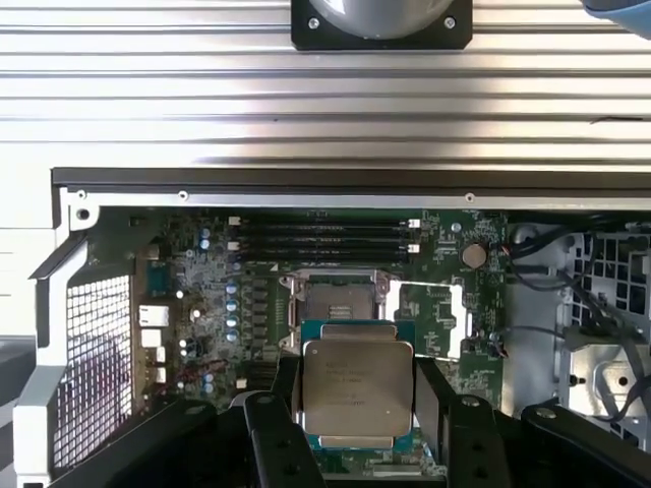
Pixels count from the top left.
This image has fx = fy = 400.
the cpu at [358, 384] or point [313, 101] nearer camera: the cpu at [358, 384]
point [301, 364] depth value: 15.8 centimetres
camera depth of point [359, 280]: 34.4 centimetres
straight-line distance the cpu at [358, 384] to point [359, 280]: 18.9 centimetres
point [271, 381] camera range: 34.1 centimetres
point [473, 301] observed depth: 34.7 centimetres
